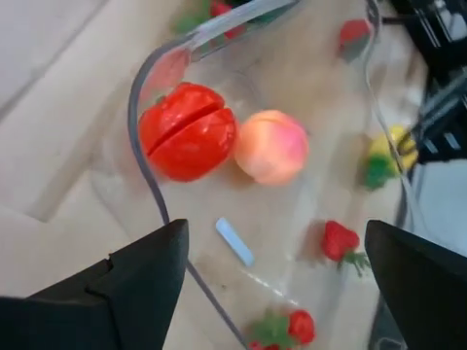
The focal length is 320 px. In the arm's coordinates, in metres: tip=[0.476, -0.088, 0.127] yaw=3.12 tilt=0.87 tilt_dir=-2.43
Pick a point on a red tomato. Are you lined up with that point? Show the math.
Red tomato: pixel (187, 131)
Going straight down, the gripper lands at: (146, 235)
Error right in the image ~ -0.006 m (measured in the arm's xy plane; from this camera angle, the point appears right of the landing spot)
Error up in the image ~ 0.050 m
Image right, in the arm's axes = (cos(yaw), sin(yaw)) = (cos(3.12), sin(3.12)) = (-1.000, 0.022)
Image up, in the arm's axes = (-sin(yaw), cos(yaw)) = (-0.022, -1.000)
Move = error right * image right + error up * image up = -0.006 * (-1.000, 0.022) + 0.050 * (-0.022, -1.000) = (0.005, -0.050) m
Goal = tip + move = (0.476, -0.088) + (0.005, -0.050) = (0.481, -0.138) m
Distance to move = sqrt(0.005**2 + (-0.050)**2) = 0.050 m
Lined up (within 0.02 m)? 0.050 >= 0.02, so no
